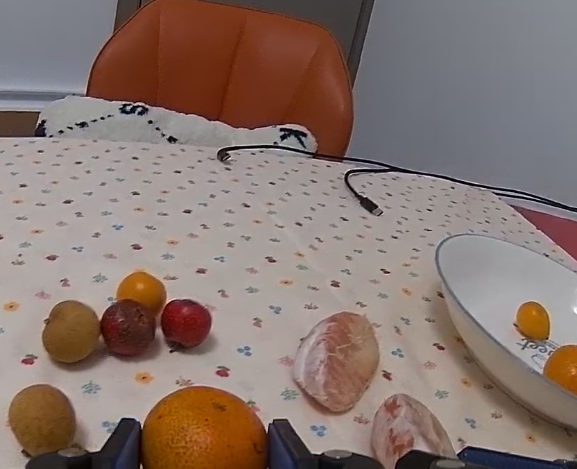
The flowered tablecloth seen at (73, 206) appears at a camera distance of 34.7 cm.
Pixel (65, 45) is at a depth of 148.5 cm.
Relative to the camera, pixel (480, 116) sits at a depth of 134.5 cm.
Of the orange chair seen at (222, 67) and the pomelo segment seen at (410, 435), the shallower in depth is the pomelo segment.
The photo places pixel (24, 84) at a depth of 148.3 cm.
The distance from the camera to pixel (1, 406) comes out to 17.4 cm.
